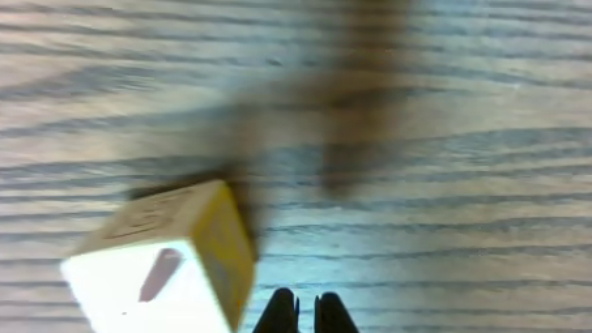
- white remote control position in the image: White remote control not found
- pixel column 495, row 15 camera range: 9.3 cm
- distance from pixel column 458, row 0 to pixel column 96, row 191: 10.7 cm
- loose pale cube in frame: Yes
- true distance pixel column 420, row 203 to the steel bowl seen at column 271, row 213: Not in frame
